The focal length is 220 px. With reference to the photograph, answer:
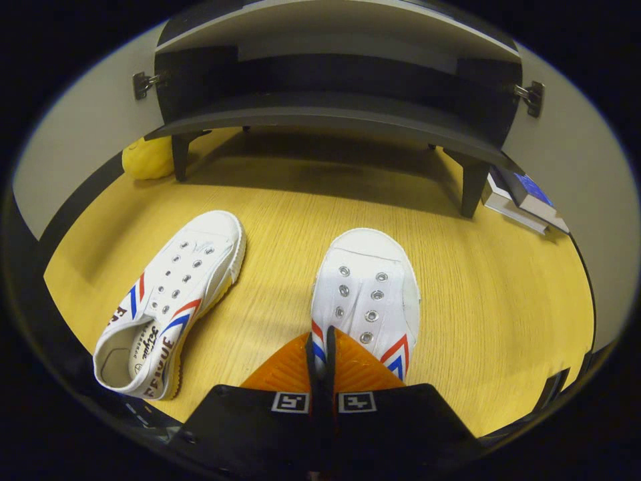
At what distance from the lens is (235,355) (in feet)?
0.462

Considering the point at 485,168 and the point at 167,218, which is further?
the point at 167,218

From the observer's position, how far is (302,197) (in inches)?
10.60

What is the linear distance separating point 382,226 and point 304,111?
0.168 metres

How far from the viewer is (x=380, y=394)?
62 mm

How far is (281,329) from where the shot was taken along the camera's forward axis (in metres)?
0.160

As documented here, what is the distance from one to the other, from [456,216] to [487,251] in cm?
7.4

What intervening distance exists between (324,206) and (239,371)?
0.222 metres

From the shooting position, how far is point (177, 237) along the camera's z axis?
176 mm

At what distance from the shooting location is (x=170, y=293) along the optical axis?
0.129m

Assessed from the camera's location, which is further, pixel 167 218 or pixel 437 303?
pixel 167 218

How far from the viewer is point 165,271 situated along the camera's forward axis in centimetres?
14.4

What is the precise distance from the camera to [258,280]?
7.50 inches

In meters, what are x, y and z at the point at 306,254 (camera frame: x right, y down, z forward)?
(-0.014, 0.016, 0.211)

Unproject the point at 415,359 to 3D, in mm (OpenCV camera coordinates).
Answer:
(80, 113, 140)

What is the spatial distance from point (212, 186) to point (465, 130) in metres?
0.366

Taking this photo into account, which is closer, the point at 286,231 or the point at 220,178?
the point at 286,231

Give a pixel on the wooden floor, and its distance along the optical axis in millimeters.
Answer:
[493,300], 172 millimeters
